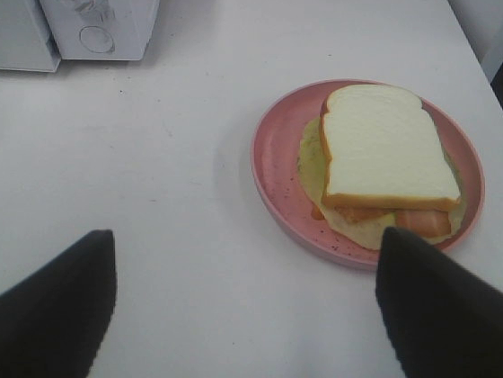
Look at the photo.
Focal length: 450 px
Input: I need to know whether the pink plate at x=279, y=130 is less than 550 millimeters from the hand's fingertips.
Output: Yes.
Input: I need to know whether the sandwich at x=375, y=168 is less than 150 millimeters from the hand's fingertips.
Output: No.
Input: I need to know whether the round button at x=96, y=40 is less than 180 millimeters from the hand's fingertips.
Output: No.
